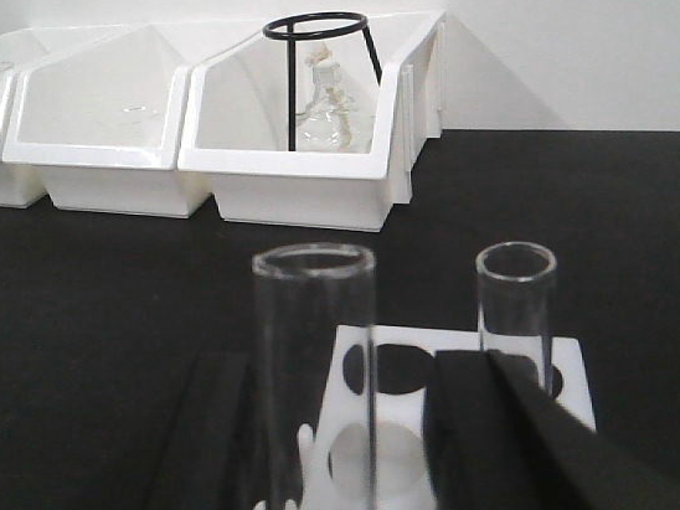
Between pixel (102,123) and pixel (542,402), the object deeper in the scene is pixel (102,123).
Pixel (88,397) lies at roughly 31.9 centimeters from the camera.
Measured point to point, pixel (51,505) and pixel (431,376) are 22.6 centimeters apart.
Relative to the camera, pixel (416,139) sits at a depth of 50.6 centimeters.
